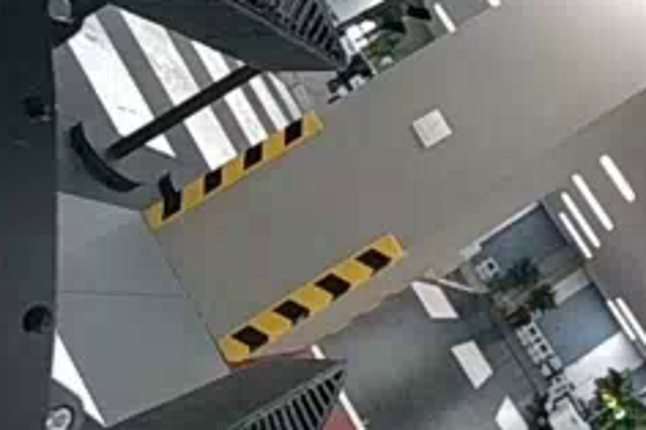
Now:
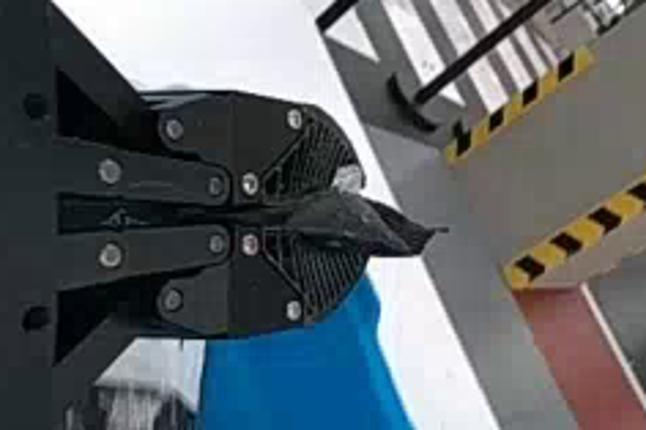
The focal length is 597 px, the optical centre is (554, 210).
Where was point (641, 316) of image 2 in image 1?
[378, 368]
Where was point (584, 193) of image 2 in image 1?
[309, 259]
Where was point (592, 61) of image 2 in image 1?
[321, 128]
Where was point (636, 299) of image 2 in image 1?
[372, 351]
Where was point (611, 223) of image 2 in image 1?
[340, 289]
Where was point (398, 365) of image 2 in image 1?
out of view
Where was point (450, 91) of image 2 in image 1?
[158, 143]
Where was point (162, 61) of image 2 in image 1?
out of view
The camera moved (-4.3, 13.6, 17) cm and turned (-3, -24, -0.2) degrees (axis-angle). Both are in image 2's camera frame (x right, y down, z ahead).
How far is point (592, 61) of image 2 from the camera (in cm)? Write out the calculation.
Same point in image 1: (321, 128)
Lens distortion: small
With the camera's turn undone = (321, 128) rotated by (3, 24, 0.2) degrees = (582, 102)
Disparity in y = 102 - 61 = 41 px
Pixels from centre = 102 - 210 = -108 px
Depth = (focal length * move down - pixels from centre * move ahead) / disparity = (597 * 13.6 - (-108) * 17) / 41 = (8119.2 - (-1836)) / 41 = 9955.2 / 41 = 242.8 cm
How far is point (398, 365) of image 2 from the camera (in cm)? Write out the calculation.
Same point in image 1: out of view, so can't triangulate
Depth by eye ≈ 40.5 cm
